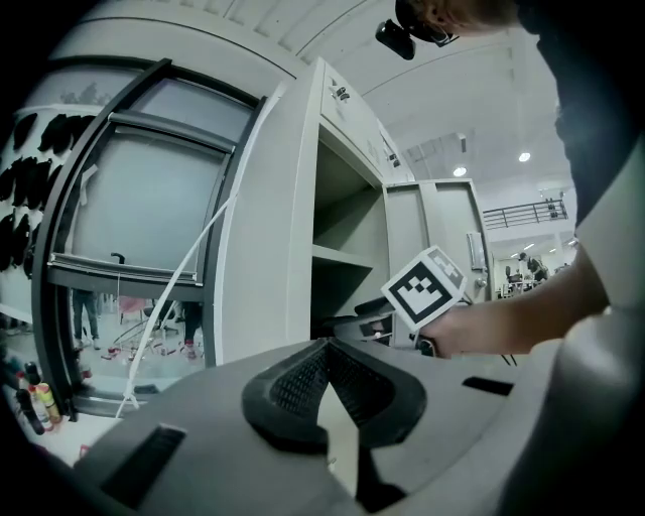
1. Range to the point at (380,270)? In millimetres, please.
380 mm
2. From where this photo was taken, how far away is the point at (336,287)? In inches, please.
18 in
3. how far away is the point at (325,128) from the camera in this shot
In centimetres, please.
22 cm
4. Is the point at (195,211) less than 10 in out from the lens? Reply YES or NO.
NO
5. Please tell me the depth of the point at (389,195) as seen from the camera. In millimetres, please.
379 mm
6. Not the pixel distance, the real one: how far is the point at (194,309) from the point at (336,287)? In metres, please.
0.77 m
